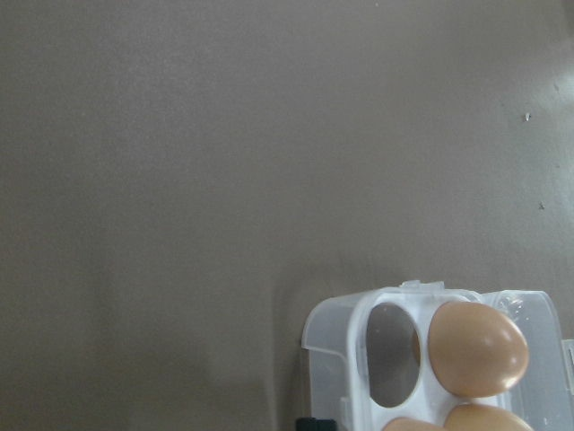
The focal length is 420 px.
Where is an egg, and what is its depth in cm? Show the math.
Position in the image: (477, 346)
Edges: (428, 349), (527, 349)
Size in pixels = 527 - 428 = 99 px
Actual size ≈ 4.1 cm
Distance from the camera = focal length * actual size / size in pixels = 420 * 4.1 / 99 = 17.4 cm
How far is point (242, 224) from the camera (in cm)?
18.2
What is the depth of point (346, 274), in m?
0.213
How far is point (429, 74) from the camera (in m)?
0.308
